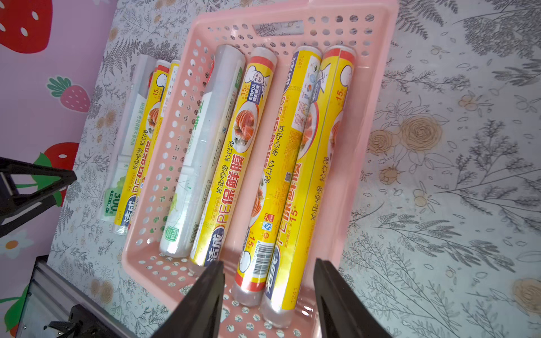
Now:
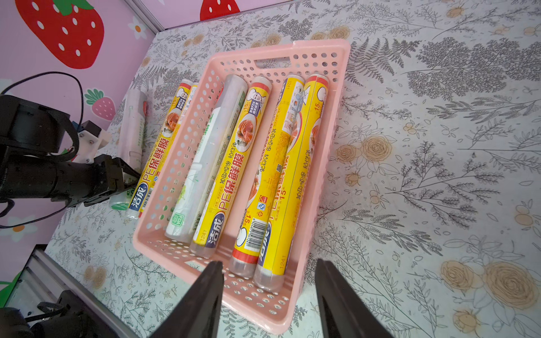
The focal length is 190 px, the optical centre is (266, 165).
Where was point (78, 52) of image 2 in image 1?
[24, 31]
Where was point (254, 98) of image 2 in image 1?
[254, 79]
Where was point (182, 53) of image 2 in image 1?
[155, 19]
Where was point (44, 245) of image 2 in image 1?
[45, 256]
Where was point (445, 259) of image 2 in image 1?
[519, 277]
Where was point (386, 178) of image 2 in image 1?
[435, 173]
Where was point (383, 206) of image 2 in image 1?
[433, 210]
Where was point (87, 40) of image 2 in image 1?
[33, 13]
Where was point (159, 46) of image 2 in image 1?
[126, 12]
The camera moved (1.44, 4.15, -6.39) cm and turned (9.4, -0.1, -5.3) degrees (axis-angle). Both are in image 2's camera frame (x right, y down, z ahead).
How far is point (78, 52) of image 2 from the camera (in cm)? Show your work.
Same point in image 1: (24, 31)
Lens distortion: small, but non-square pixels can throw off triangulation
Depth: about 53.4 cm
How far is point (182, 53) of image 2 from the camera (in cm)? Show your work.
Same point in image 1: (155, 19)
Lens distortion: small, but non-square pixels can throw off triangulation
Depth: about 57.4 cm
